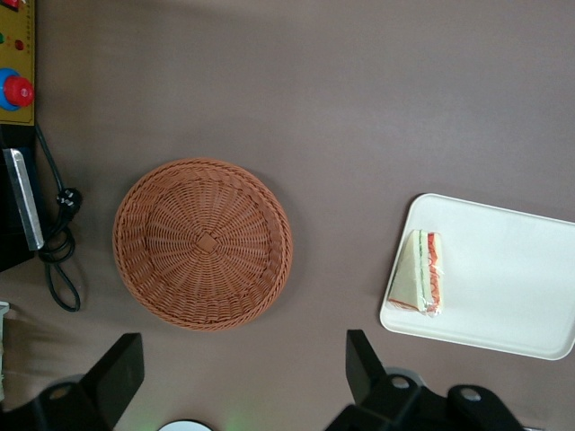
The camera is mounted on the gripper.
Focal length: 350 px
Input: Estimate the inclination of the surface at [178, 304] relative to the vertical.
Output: 41 deg.
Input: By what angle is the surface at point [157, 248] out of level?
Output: 2 deg.
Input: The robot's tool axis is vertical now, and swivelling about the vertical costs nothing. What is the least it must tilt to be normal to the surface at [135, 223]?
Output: 55 deg.
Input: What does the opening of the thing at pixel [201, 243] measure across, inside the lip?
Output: 27.5 cm.
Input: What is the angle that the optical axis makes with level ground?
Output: 78 deg.
